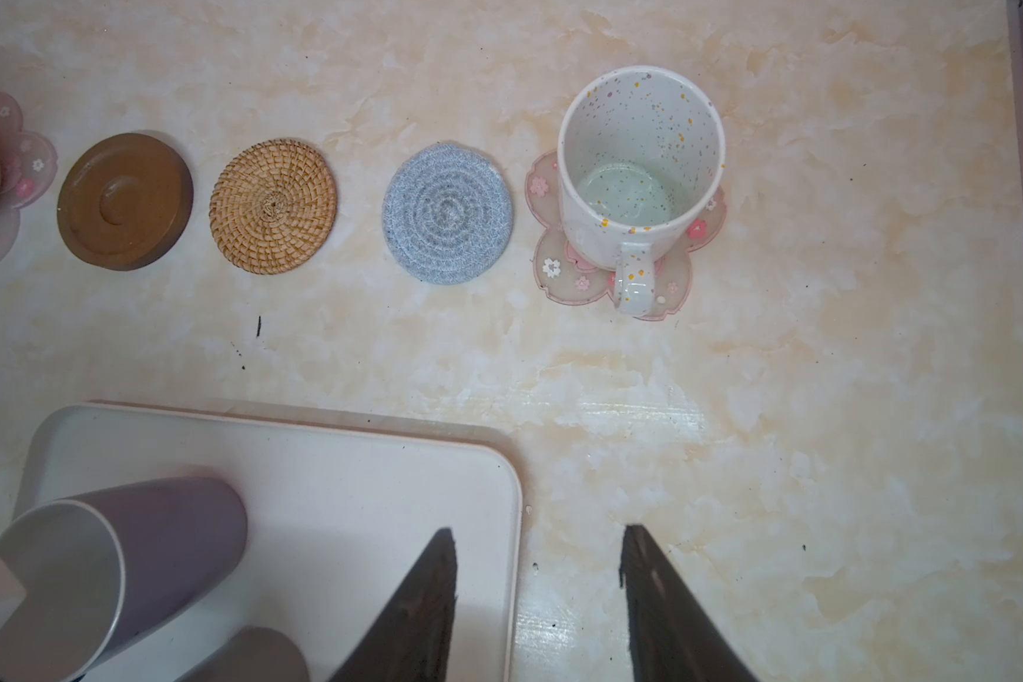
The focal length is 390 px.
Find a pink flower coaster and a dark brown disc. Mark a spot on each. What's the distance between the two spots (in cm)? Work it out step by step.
Pink flower coaster: at (574, 282), depth: about 30.3 cm
Dark brown disc: at (123, 211), depth: about 32.9 cm
Gap in the image plane: about 37.8 cm
Depth gap = 32.9 - 30.3 = 2.6 cm
Distance = sqrt(gap in the image plane^2 + depth gap^2) = sqrt(37.8^2 + 2.6^2) = 37.9 cm
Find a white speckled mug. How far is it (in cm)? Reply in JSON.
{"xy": [640, 145], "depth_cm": 27.7}
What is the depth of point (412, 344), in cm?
30.5
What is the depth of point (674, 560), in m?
0.271
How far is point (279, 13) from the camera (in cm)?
35.6
